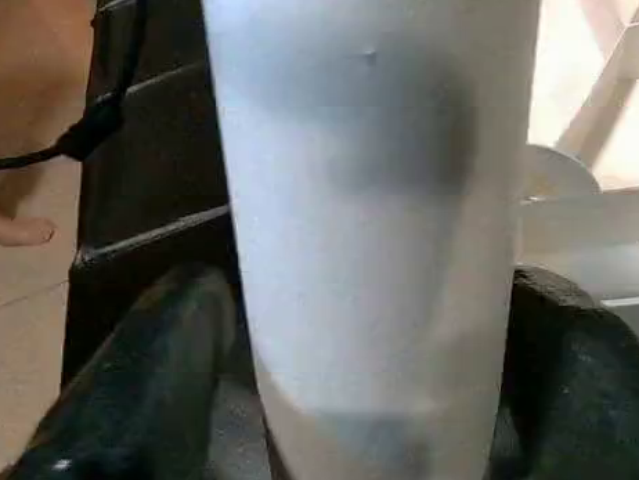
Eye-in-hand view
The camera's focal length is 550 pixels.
How far from the camera would you say the point at (385, 184) is?
6.4 cm
Looking at this photo, what's the depth of the spot at pixel (375, 464)?
8.1 cm
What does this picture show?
It shows a close-up of a pale, whitish object with a smooth surface between two dark gripper fingers.
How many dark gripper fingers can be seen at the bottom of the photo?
Two.
I'm wondering how far the spot at pixel (419, 273) is from the point at (385, 184).
1.3 cm
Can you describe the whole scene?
A large, pale, smooth object fills the middle of the view, with dark gripper fingers on either side of it. Behind it on the left are a black object, a dark cord and a light tan floor, with a bit of someone's bare skin at the edge. The right side is bright, with white and pale surfaces.
Guess how far the spot at pixel (356, 389) is from the lens.
7.5 cm
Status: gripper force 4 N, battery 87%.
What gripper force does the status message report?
The reported gripper force is 4 N.
